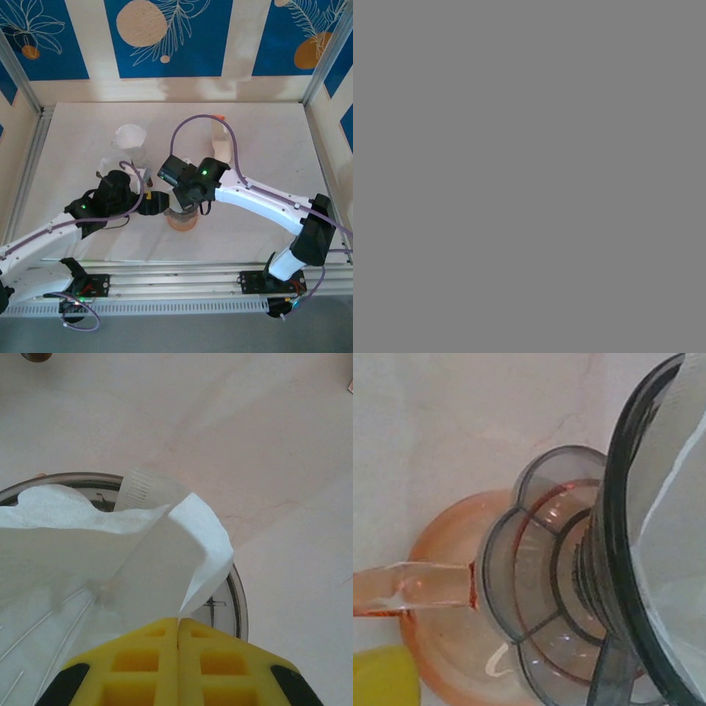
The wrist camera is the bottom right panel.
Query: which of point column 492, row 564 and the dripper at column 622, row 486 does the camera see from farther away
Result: point column 492, row 564
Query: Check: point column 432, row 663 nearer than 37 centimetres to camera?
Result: yes
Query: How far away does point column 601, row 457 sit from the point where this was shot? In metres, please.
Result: 0.202
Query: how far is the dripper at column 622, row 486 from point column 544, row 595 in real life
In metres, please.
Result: 0.072
